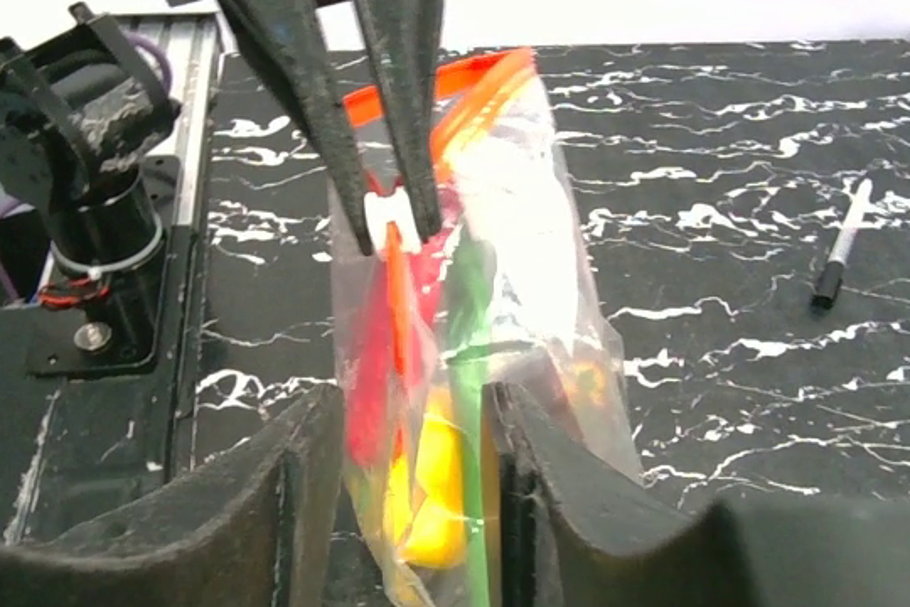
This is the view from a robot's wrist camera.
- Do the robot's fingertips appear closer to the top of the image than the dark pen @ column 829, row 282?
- No.
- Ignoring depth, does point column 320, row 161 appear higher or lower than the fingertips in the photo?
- Higher.
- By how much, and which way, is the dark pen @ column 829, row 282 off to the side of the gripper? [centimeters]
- Right by 26.7 cm.
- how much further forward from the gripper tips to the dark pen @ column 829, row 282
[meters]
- 0.239 m.
